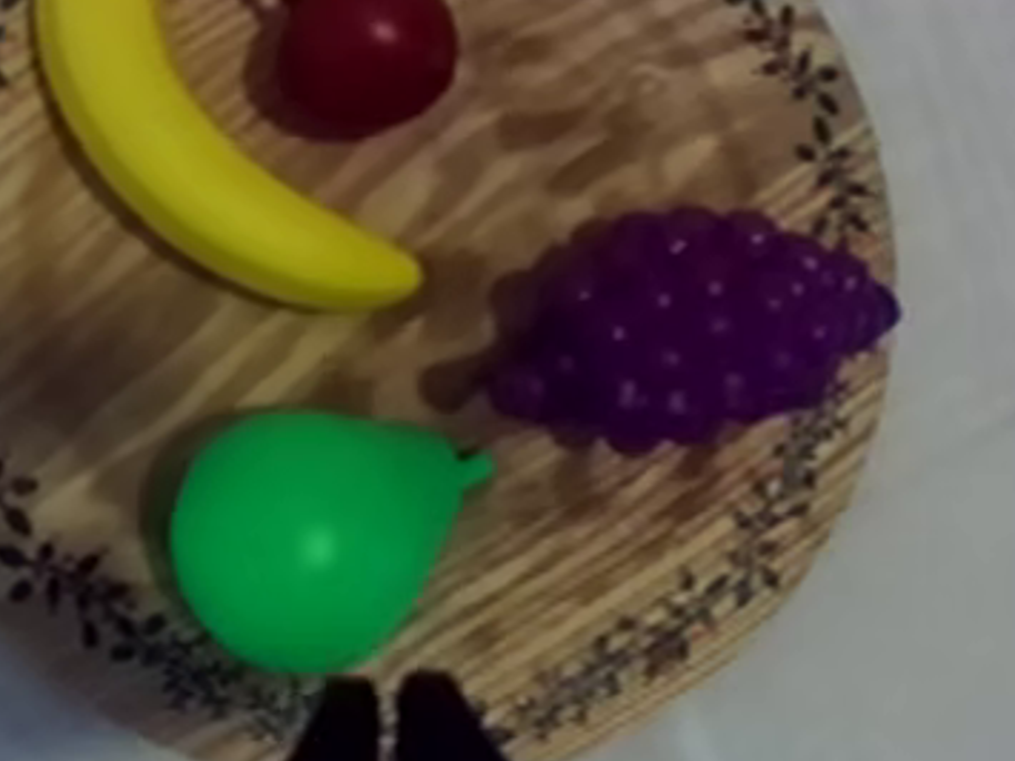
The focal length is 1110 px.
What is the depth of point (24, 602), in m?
0.317
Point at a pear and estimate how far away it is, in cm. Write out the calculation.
Location: (313, 536)
Edge pixels: (235, 655), (364, 420)
Span in pixels = √((364 − 235)² + (655 − 420)²) = 268 px
True span ≈ 7.1 cm
Depth = focal length × true span ÷ span in pixels = 1110 × 7.1 ÷ 268 = 29.4 cm
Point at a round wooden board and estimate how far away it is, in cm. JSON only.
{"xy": [613, 135], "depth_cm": 34.0}
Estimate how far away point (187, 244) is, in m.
0.297
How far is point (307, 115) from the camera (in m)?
0.303
